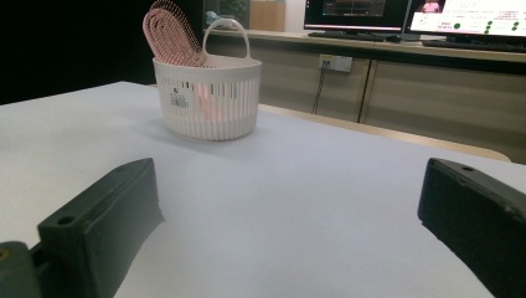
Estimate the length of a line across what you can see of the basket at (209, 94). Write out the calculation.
Actual size ≈ 14.0 cm
Opposite edges: (159, 90), (259, 73)
Apparent size = √((259 - 159)² + (90 - 73)²) = 101 px
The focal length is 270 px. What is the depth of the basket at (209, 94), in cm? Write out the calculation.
Distance from the camera = focal length · actual size / apparent size = 270 · 14.0 / 101 = 37.4 cm
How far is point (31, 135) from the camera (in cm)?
37.4
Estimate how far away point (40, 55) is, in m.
0.85
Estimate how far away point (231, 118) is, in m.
0.37
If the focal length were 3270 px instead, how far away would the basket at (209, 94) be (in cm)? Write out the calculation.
Distance from the camera = focal length · actual size / apparent size = 3270 · 14.0 / 101 = 453.3 cm
